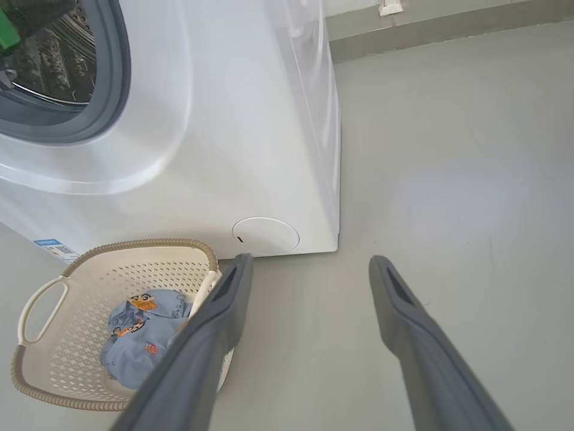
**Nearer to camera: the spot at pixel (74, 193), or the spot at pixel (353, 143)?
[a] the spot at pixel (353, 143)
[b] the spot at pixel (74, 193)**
[b] the spot at pixel (74, 193)

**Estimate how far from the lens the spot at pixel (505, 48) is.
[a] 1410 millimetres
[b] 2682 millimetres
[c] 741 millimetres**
[c] 741 millimetres

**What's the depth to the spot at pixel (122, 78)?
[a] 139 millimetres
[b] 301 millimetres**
[b] 301 millimetres

